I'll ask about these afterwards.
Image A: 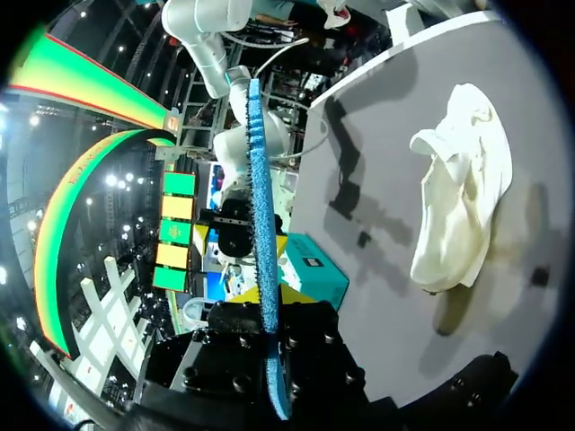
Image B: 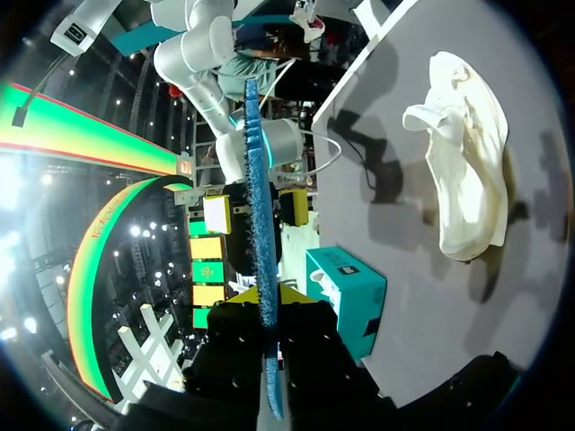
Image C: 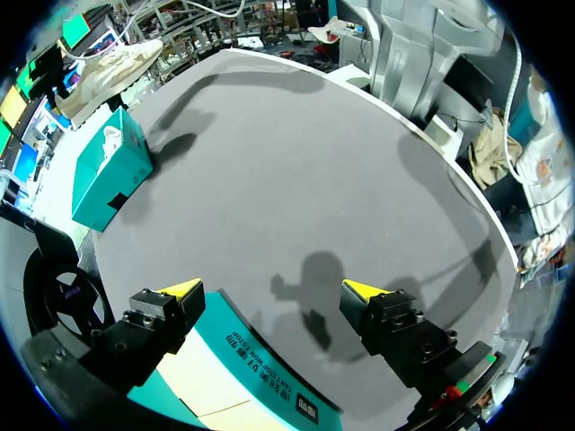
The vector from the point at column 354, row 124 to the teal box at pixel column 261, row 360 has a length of 1.8 feet.
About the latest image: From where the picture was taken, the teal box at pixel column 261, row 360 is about 0.8 feet away.
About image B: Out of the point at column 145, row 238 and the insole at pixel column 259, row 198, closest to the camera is the insole at pixel column 259, row 198.
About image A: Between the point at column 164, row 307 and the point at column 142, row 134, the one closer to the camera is the point at column 142, row 134.
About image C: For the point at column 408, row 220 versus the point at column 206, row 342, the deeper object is the point at column 408, row 220.
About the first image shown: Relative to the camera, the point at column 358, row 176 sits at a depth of 1.6 feet.
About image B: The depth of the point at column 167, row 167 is 16.3 feet.
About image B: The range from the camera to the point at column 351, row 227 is 2.1 feet.
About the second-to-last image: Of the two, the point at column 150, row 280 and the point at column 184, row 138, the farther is the point at column 184, row 138.
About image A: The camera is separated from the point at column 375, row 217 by 1.3 feet.
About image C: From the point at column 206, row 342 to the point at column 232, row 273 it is 0.5 feet.
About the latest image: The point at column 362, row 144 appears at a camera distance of 1.3 feet.
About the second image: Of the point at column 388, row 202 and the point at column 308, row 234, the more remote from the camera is the point at column 308, row 234.
